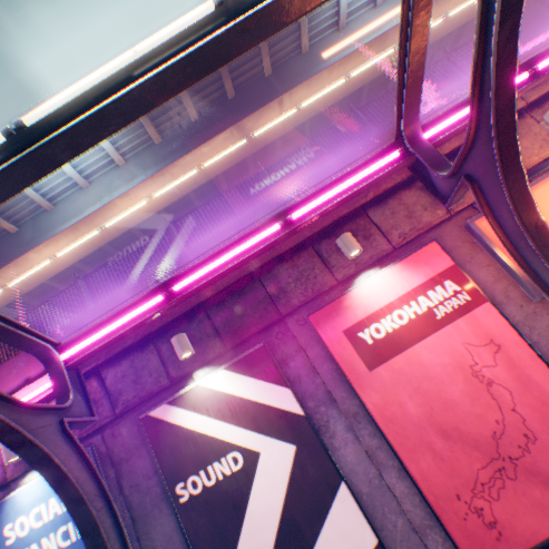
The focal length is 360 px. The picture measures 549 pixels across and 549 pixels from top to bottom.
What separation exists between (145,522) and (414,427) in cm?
471

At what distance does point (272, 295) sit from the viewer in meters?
6.77

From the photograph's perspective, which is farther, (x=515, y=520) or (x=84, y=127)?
(x=515, y=520)

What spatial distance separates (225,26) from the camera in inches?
144

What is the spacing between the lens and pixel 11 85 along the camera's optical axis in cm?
911

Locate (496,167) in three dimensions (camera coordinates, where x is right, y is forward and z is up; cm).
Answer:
(285, 495, 137)

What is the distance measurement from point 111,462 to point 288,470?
323cm

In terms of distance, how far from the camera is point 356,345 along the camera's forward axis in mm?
6152

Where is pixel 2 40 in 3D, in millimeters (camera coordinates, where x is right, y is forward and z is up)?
(-7528, 9560, 6449)

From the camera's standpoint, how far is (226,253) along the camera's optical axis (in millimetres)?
6146

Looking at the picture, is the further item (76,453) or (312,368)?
(312,368)

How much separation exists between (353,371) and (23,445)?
488 cm

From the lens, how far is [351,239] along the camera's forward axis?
257 inches

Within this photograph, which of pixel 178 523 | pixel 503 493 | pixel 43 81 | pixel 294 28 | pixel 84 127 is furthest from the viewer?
pixel 294 28

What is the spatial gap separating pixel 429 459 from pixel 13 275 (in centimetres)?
1624

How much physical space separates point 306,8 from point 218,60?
40.1 inches

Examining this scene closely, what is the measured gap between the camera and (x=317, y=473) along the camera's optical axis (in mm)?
5532

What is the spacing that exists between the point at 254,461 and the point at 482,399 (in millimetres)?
3682

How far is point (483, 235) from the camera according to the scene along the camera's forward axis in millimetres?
6413

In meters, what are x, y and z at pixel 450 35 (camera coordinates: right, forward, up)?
(8.97, 19.85, 12.29)

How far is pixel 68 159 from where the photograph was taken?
352 centimetres

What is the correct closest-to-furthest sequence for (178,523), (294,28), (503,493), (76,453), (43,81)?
(76,453), (503,493), (178,523), (43,81), (294,28)

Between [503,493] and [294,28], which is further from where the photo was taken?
[294,28]
